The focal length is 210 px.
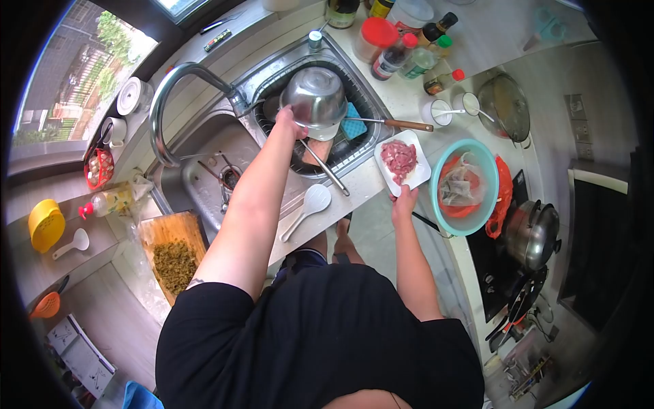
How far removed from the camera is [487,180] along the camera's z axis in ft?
1.735

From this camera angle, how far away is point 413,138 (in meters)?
0.565

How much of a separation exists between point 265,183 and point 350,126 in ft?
1.279

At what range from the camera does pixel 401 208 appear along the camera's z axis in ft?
1.691

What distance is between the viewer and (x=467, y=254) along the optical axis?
687mm

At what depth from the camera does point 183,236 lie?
1.816 feet

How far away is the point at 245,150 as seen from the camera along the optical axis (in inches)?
28.98

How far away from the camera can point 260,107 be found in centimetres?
58.1

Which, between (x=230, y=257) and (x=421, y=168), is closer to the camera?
(x=230, y=257)

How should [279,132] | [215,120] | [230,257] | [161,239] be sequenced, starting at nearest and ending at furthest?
[230,257] < [279,132] < [161,239] < [215,120]

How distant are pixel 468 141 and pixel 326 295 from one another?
0.572 m

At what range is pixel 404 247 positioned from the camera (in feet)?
1.539

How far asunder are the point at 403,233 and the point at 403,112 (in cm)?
35.8

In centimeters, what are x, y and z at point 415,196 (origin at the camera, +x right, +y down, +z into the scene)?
(24.4, -1.2, 53.4)

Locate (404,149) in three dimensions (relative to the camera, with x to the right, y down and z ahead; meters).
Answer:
(0.218, -0.143, 0.538)

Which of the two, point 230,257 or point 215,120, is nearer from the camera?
point 230,257

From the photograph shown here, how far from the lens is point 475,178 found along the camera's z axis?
0.555 metres

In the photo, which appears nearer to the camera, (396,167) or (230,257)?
(230,257)

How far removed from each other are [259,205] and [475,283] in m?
0.949

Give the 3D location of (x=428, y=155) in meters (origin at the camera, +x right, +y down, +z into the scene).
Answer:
(0.316, -0.139, 0.578)

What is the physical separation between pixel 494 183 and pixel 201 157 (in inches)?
42.61

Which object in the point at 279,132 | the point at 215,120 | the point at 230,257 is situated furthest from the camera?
the point at 215,120

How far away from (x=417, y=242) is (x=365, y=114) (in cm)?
41.2
